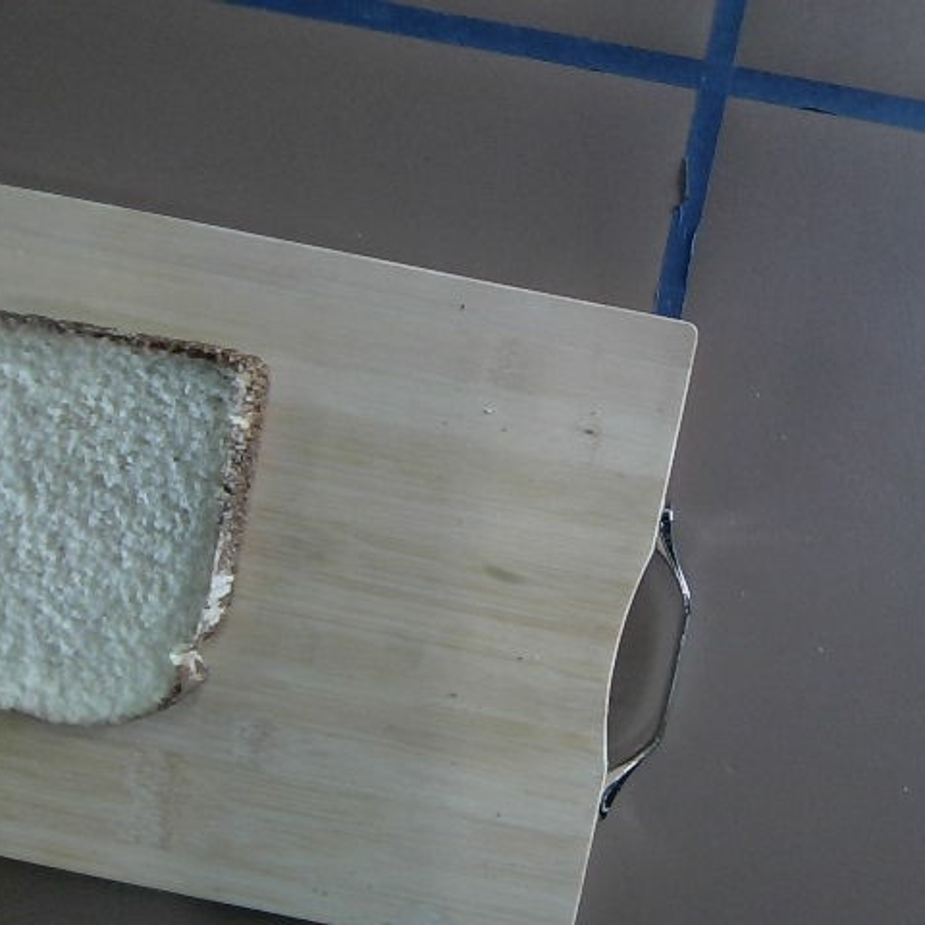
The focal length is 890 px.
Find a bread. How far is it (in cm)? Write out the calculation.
Position in the image: (99, 444)
Endpoints: (43, 717), (108, 330)
Span in pixels = sqrt((108 - 43)^2 + (717 - 330)^2) = 392 px
Actual span ≈ 14.6 cm
Distance from the camera = focal length * actual span / span in pixels = 890 * 14.6 / 392 = 33.1 cm
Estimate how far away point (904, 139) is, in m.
0.318
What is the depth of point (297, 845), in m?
0.331
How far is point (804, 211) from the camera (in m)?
0.320
